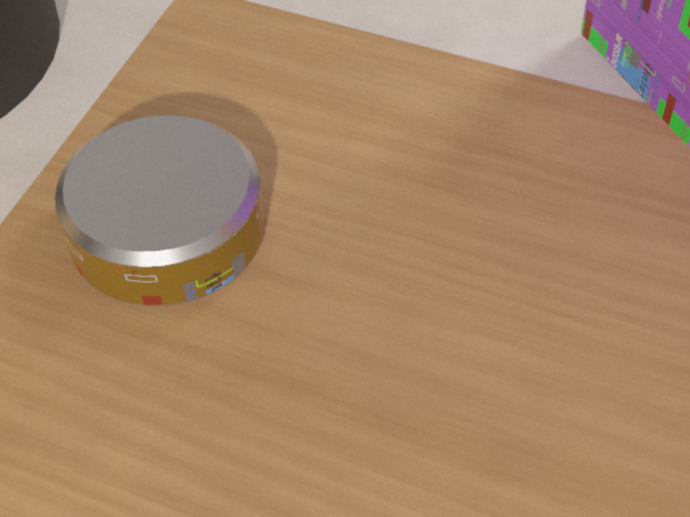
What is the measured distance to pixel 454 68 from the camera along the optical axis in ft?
1.895

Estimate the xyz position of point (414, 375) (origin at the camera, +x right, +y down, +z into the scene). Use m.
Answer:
(0.028, 0.047, 0.465)

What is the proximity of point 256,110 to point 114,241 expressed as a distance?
0.125 m

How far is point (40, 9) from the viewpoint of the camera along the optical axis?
56.2cm

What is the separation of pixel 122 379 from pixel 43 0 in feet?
0.680

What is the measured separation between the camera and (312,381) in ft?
1.523

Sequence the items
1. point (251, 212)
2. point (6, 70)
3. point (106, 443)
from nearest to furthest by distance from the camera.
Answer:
1. point (106, 443)
2. point (251, 212)
3. point (6, 70)

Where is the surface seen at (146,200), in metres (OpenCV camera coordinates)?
(-0.082, -0.024, 0.479)

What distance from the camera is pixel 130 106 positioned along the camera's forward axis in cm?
56.4

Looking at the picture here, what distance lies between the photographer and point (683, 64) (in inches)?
20.47

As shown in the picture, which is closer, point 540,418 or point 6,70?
point 540,418

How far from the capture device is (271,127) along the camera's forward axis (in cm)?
55.4

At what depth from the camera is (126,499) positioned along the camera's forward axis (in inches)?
17.07

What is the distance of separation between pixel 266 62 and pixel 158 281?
0.160 metres

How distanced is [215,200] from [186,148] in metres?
0.033

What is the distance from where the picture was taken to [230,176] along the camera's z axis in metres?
0.487
